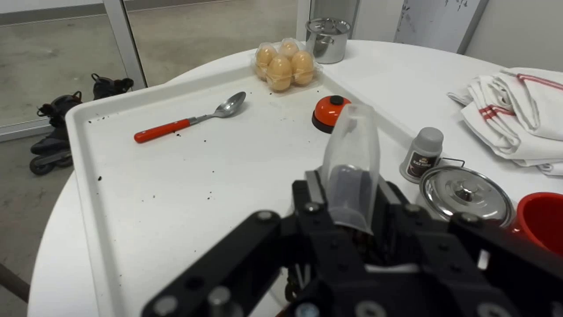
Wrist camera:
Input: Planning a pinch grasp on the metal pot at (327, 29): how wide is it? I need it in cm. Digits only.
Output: 8.3
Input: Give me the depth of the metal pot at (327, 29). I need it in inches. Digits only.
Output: 26.1
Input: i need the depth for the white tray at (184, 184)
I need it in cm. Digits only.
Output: 44.3
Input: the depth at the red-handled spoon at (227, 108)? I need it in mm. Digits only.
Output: 542
